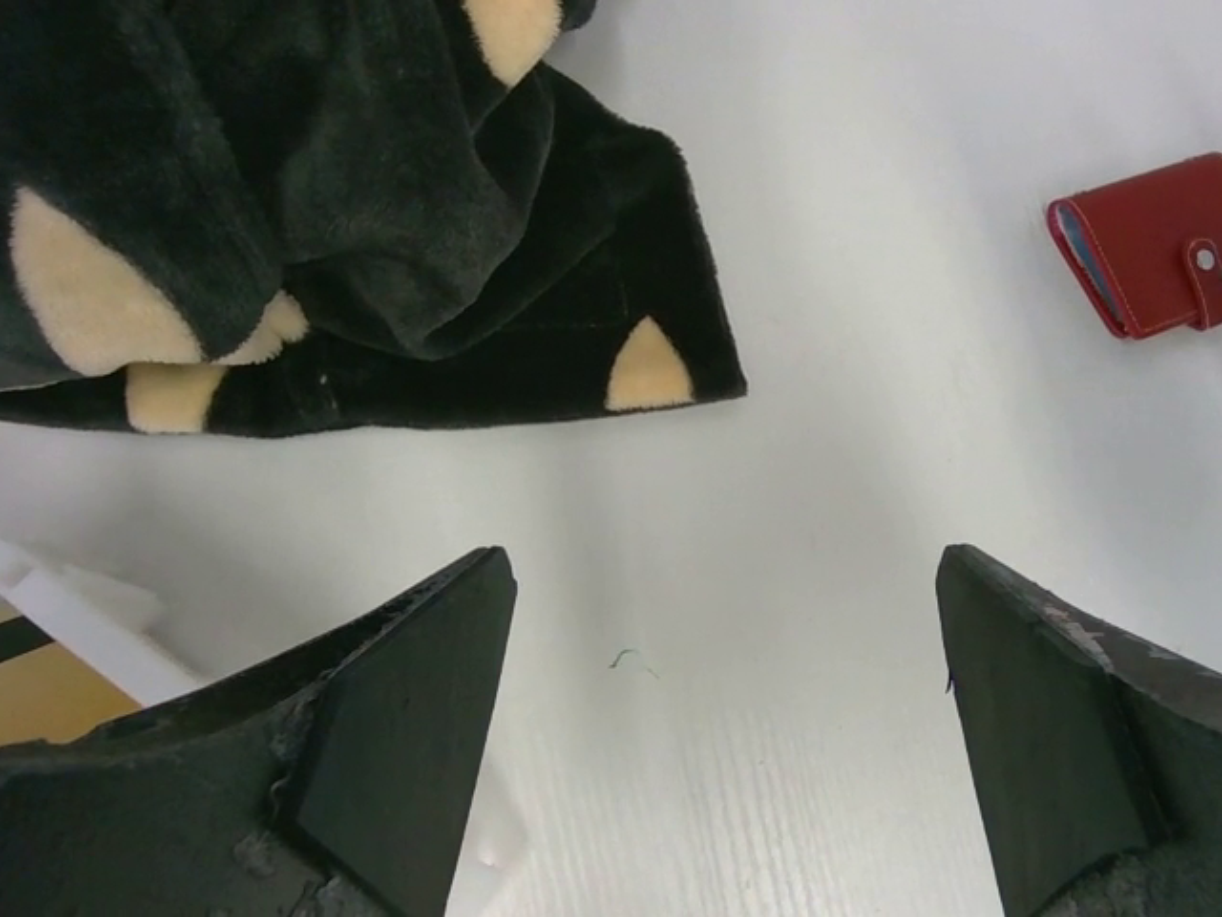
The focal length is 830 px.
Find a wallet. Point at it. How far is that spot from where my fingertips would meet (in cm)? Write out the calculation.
Where the fingertips would meet: pixel (723, 564), depth ≈ 14.9 cm
Wallet: pixel (1152, 230), depth ≈ 38.2 cm
Ahead = object depth - fingertip depth = 38.2 - 14.9 = 23.3 cm
Right of the fingertips ≈ 19.7 cm
Down from the fingertips ≈ -12.6 cm
Distance = √(ahead² + right² + down²) = √(23.3² + 19.7² + (-12.6)²) = 33.0 cm
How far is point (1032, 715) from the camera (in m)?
0.102
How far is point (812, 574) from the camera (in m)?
0.322
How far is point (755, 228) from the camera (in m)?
0.363
